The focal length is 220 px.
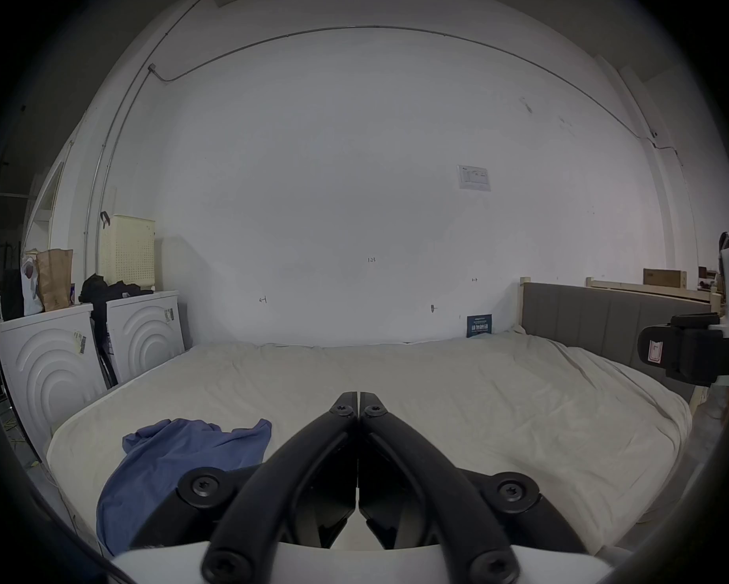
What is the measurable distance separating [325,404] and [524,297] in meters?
1.224

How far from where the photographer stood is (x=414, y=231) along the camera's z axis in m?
1.204

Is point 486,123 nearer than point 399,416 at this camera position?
No

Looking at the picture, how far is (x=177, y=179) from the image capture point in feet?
3.753

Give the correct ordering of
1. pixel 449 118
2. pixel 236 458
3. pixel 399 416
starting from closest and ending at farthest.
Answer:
1. pixel 236 458
2. pixel 399 416
3. pixel 449 118

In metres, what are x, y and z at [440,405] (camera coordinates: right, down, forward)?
(0.216, 0.321, 0.561)

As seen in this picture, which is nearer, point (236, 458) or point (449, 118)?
point (236, 458)

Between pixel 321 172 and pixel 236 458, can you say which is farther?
pixel 321 172

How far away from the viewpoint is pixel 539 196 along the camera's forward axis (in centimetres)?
118.7

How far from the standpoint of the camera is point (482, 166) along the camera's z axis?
1.171 meters

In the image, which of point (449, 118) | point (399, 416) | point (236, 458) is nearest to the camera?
point (236, 458)

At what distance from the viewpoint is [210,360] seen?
2.830ft

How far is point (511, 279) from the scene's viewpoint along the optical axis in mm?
1230

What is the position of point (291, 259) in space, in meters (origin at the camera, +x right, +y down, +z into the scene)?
(-0.410, -0.183, 1.207)

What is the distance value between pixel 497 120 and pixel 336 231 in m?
1.449

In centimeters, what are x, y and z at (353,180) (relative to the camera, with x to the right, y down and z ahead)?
(-5.9, -63.2, 117.5)

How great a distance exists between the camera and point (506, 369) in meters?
0.715

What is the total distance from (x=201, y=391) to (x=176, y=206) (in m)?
1.374

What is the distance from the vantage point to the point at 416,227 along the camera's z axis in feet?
3.945

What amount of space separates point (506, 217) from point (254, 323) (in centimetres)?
169.8

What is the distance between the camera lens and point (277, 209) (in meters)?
1.182

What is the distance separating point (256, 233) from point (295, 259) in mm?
296

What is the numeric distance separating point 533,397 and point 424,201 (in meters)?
1.091
